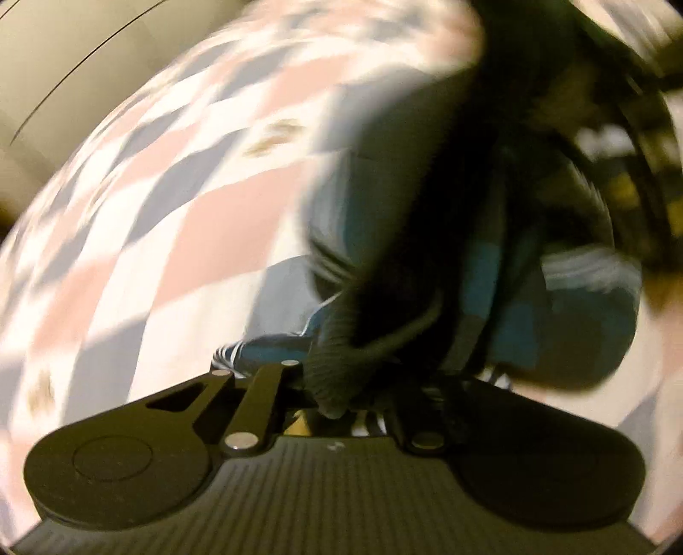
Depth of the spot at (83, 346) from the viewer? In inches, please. 10.5
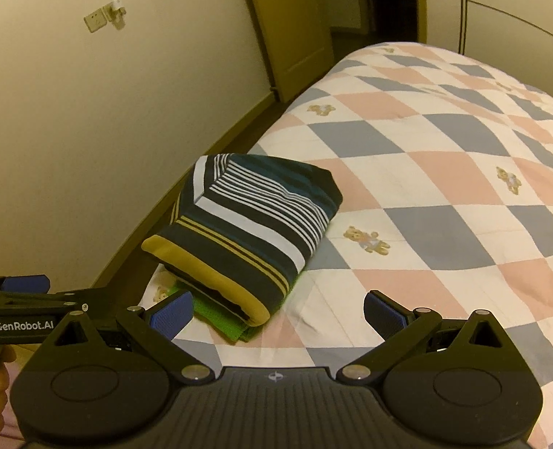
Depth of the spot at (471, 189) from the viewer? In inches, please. 17.0
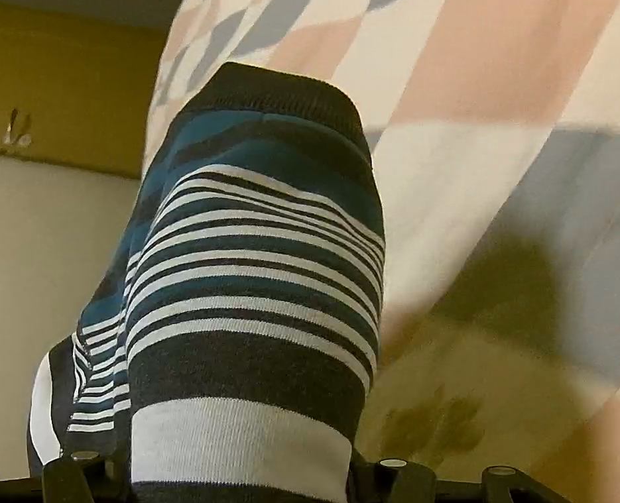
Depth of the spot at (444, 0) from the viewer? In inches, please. 11.9
